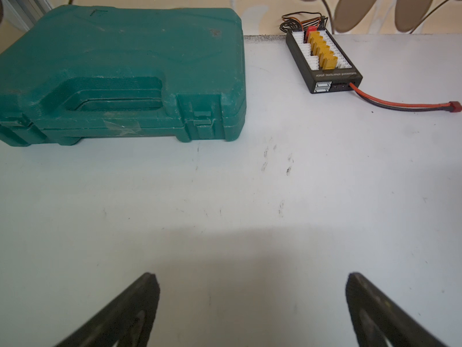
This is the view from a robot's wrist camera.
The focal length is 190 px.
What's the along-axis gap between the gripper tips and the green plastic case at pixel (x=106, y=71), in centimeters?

Something like 14.1 centimeters.

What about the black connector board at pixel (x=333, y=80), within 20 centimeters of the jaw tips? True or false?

false

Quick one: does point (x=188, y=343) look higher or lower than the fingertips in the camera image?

Point (x=188, y=343) is lower in the camera image.

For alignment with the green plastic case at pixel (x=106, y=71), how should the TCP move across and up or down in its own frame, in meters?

To line the gripper up with the green plastic case at pixel (x=106, y=71) in its own frame, it should move 0.138 meters to the left and 0.085 meters up.

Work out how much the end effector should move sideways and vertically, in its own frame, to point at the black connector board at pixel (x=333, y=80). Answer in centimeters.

Go 10.1 centimeters to the right and 7.5 centimeters up.

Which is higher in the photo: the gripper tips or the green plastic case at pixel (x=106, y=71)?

The green plastic case at pixel (x=106, y=71) is higher in the photo.

